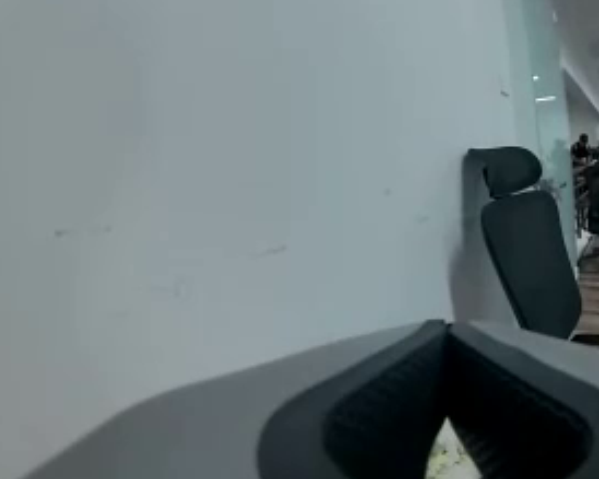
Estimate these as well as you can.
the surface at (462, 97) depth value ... 85.8 centimetres
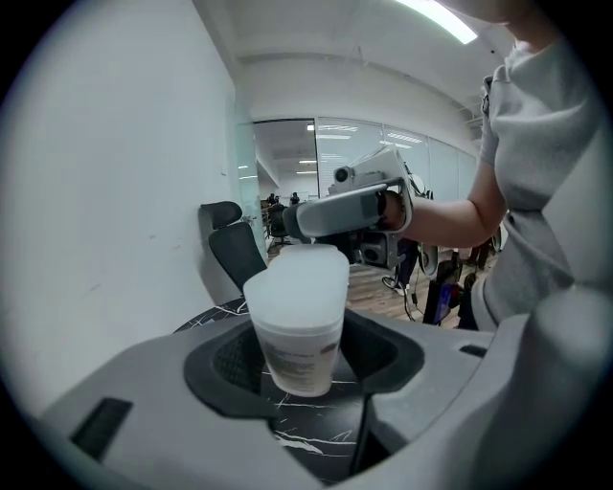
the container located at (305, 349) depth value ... 5.9 centimetres
